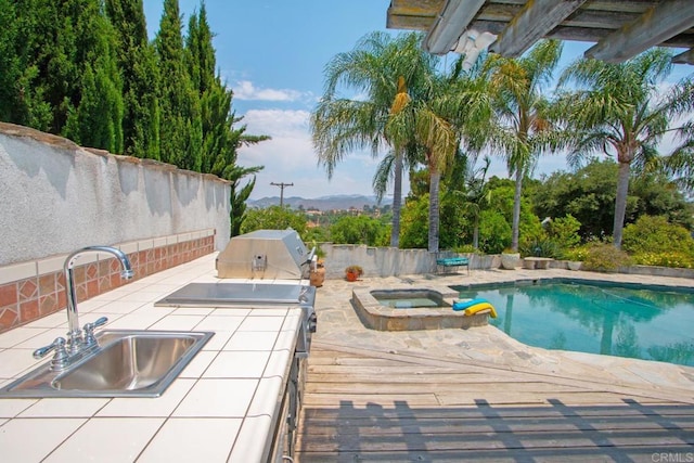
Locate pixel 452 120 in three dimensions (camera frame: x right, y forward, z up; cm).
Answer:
(320, 998, 334)

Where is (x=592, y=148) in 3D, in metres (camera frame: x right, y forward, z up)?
(8.55, 11.48, 2.91)

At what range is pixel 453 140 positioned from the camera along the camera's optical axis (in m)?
9.67

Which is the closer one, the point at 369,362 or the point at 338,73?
the point at 369,362

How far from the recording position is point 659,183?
617 inches

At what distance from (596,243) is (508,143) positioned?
5.53 meters

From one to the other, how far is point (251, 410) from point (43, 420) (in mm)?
630

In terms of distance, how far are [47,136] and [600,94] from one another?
45.3ft

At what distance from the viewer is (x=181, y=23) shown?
5.33 meters

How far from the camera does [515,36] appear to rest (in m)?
1.37

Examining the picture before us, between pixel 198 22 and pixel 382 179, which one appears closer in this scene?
pixel 198 22

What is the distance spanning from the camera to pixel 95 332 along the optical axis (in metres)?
1.75

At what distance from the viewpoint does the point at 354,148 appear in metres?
10.4

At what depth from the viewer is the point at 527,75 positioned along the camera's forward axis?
36.5ft

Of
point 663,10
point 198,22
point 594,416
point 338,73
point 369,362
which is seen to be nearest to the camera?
point 663,10

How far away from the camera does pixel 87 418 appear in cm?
106

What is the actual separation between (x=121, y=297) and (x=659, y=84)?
49.6 ft

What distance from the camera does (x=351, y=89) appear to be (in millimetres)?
10336

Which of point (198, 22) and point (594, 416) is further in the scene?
point (198, 22)

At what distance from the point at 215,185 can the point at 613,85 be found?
12.6m

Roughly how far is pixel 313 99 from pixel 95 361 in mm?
10101

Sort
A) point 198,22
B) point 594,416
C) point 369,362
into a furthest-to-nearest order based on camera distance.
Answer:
point 198,22 → point 369,362 → point 594,416

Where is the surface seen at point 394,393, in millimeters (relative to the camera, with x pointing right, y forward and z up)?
(433, 3031, -1484)
